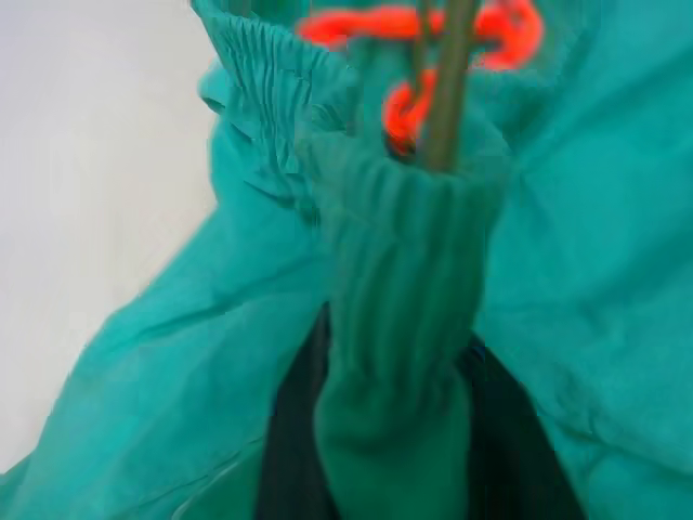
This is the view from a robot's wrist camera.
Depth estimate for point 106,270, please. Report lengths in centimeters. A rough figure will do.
Approximately 19 centimeters

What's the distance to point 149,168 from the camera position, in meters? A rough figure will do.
Approximately 0.20 meters

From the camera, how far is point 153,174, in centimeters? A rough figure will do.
Approximately 20 centimeters

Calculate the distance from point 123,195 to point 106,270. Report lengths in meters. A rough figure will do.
Approximately 0.04 meters

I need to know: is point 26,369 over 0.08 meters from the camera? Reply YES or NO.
YES

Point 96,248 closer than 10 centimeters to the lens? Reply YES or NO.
NO

